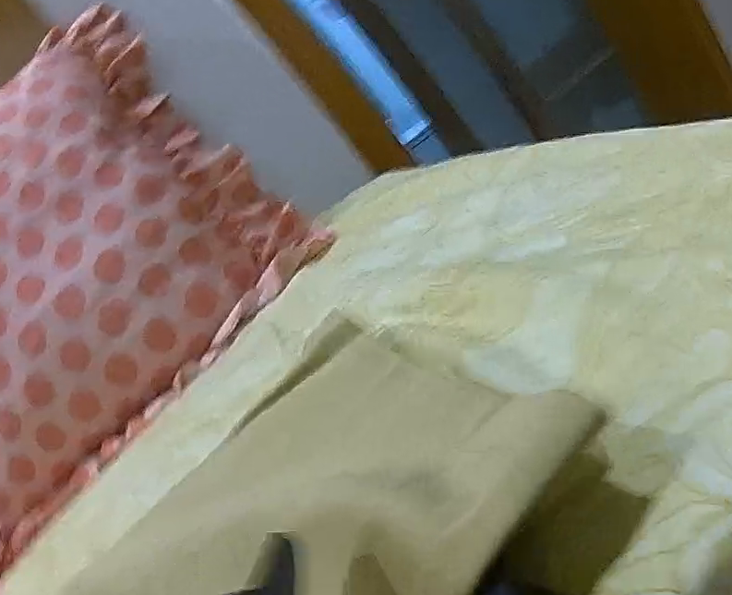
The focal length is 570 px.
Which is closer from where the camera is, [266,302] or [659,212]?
[659,212]

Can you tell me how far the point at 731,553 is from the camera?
0.082 metres

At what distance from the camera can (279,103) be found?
2.211 ft

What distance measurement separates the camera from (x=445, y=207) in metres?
0.349

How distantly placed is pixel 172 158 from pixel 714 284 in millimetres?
484

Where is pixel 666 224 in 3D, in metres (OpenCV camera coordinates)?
(0.103, -0.029, 0.177)

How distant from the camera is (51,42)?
523 mm

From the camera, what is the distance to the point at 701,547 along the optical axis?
0.086 metres

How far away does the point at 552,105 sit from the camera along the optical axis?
1321mm

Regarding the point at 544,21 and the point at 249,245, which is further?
the point at 544,21

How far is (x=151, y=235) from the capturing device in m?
0.439

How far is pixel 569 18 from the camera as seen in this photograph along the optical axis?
1.303 metres

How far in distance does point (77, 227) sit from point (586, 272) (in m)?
0.398

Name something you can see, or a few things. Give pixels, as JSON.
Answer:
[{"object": "pants", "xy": [367, 486]}]

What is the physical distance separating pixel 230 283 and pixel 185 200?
0.084 metres

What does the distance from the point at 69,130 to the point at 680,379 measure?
1.636 ft

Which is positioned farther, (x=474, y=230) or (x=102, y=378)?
(x=102, y=378)

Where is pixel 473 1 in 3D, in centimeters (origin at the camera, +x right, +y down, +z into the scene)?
(23.6, -69.9, 117.8)
